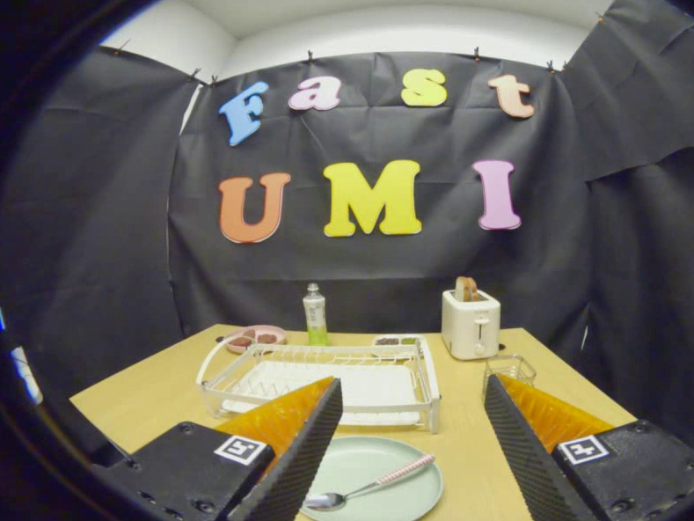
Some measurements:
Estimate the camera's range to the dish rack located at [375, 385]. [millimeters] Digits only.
529

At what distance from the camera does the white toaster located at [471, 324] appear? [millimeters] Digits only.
595

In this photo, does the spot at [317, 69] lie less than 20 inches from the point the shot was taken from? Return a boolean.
False

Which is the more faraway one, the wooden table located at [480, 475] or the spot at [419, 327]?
spot at [419, 327]

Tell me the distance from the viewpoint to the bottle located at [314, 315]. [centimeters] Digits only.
75.0

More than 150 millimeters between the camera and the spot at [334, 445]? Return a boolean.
True

